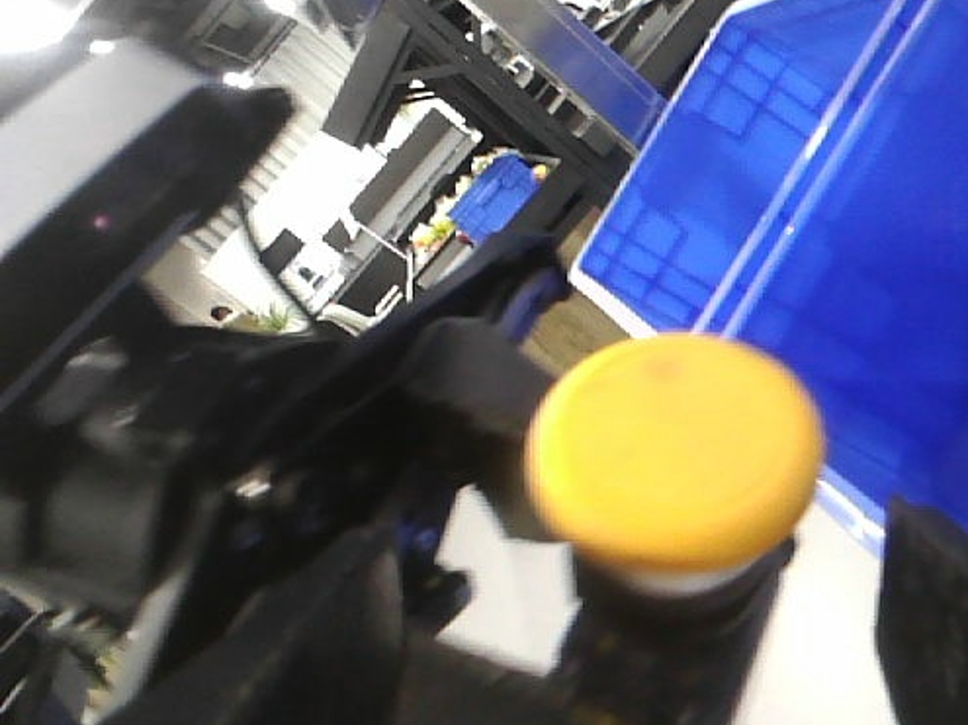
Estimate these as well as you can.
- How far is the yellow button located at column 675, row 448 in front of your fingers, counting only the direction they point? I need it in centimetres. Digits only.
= 1.2
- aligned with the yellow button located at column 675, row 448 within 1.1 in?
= Yes
